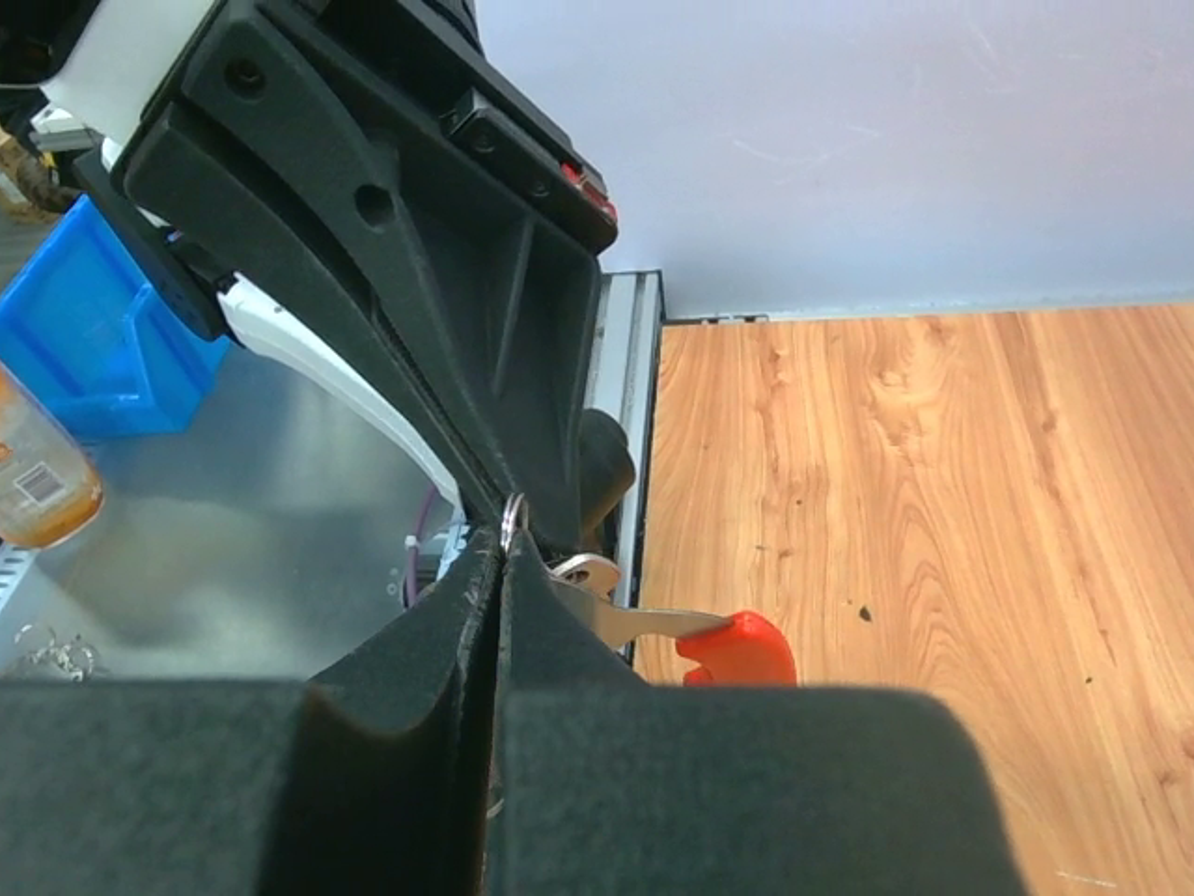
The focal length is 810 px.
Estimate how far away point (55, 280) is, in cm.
69.8
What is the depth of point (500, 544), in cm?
13.4
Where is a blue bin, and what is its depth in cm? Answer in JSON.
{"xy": [84, 331], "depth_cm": 72.1}
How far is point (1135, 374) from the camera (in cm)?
52.9
